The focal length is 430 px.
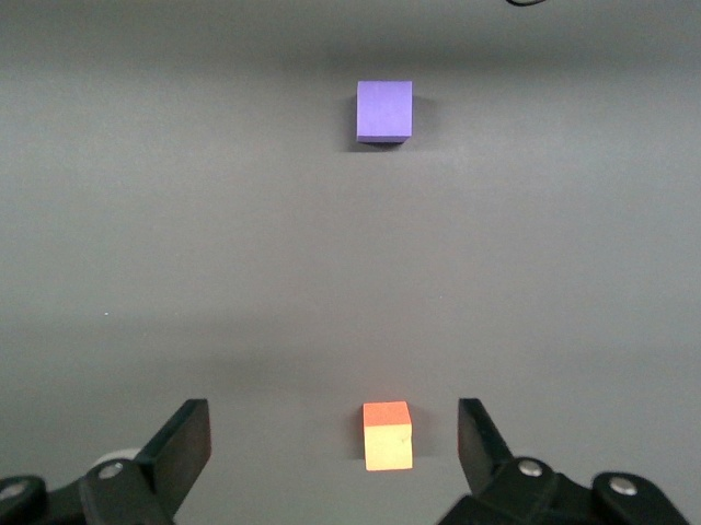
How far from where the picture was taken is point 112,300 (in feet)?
1.874

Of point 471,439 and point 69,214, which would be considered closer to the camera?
point 471,439

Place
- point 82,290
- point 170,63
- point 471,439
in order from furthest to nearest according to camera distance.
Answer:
point 82,290 > point 170,63 > point 471,439

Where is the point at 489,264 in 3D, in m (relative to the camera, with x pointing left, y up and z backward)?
(-0.181, 0.000, -0.565)

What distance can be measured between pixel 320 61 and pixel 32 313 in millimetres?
513

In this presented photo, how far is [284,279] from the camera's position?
1.862 feet

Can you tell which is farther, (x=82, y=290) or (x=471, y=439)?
(x=82, y=290)

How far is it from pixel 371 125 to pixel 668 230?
1.384 ft

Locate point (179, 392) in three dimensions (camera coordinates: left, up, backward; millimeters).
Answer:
(245, -180, -592)

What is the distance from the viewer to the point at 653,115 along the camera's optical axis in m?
0.536

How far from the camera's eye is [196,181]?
1.795ft

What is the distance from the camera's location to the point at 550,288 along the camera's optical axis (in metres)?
0.571

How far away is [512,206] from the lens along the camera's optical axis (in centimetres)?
55.4

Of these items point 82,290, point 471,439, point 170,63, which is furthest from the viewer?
point 82,290

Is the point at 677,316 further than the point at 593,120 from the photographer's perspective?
Yes

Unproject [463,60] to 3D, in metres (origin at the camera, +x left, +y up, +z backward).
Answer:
(-0.138, 0.254, -0.526)

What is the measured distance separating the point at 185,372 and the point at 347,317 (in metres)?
0.239

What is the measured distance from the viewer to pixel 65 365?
58.5cm

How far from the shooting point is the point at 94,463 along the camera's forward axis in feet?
1.995

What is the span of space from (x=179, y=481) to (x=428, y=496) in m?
0.586

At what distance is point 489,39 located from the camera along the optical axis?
0.522 meters

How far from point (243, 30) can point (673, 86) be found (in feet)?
1.784

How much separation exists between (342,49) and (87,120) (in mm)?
336
